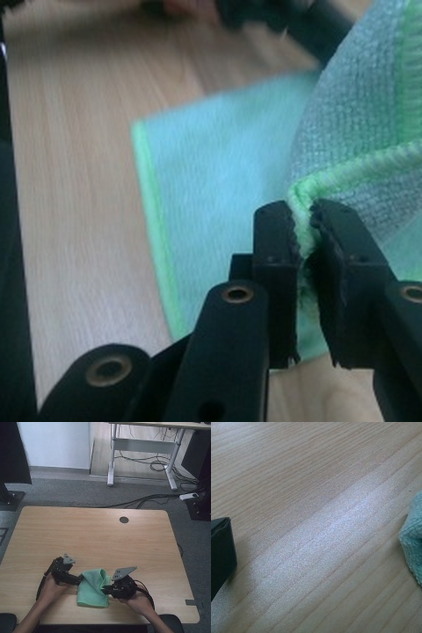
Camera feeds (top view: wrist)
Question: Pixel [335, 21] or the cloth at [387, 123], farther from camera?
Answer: pixel [335, 21]

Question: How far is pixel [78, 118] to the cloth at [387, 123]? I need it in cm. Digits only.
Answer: 17.9

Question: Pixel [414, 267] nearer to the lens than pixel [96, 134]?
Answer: yes

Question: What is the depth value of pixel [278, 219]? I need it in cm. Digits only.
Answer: 9.0

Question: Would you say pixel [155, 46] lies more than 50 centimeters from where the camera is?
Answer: no

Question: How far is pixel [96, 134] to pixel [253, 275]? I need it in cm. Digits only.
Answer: 16.2

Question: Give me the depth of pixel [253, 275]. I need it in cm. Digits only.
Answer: 7.4

